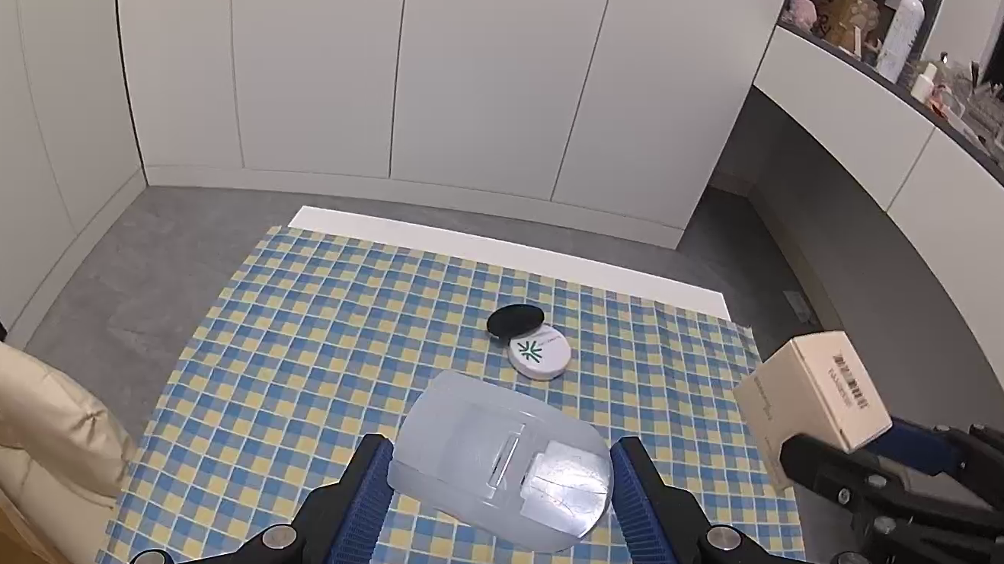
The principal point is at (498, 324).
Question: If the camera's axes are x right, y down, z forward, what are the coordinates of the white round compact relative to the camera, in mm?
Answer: (39, 24, 419)

